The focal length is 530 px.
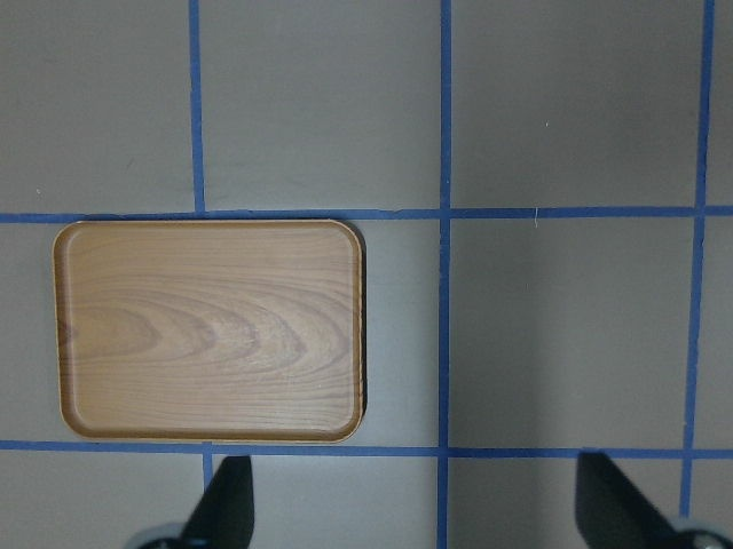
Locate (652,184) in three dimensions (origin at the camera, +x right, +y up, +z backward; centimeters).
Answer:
(26.7, 8.5, -50.4)

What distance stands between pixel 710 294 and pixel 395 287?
0.996ft

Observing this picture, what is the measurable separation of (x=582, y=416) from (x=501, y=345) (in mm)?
108

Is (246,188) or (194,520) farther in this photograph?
(246,188)

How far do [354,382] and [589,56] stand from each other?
1.266 ft

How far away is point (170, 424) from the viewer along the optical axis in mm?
545

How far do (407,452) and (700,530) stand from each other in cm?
30.5

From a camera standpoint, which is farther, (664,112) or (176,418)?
(176,418)

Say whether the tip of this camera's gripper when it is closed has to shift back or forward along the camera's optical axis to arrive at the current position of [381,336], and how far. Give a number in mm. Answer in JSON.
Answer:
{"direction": "forward", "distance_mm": 368}

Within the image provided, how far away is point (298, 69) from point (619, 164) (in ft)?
1.05

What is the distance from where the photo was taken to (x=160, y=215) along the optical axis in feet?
1.74

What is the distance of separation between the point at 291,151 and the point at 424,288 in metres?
0.19

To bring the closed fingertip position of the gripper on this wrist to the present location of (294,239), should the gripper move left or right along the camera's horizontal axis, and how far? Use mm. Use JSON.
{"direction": "left", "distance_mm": 88}

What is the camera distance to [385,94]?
509 millimetres

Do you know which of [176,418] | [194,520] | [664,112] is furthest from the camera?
[176,418]

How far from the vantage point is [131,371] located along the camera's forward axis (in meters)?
0.54

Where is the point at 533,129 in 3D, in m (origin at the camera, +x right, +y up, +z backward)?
(0.154, 0.137, -0.505)

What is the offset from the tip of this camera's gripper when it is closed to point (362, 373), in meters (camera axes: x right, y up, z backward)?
(-0.021, -0.042, -0.370)

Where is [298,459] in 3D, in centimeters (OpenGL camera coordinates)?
(-7.5, -19.1, -54.3)

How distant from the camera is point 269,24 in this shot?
1.670 ft

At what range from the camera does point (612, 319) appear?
51.6cm

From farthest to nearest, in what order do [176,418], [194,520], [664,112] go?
[176,418]
[664,112]
[194,520]

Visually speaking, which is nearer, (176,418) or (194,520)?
(194,520)

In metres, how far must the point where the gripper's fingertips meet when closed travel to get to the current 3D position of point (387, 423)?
0.39

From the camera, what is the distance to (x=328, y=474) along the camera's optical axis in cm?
54.3

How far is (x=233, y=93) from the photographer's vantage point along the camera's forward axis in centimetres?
51.6

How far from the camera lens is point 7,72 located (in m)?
0.52
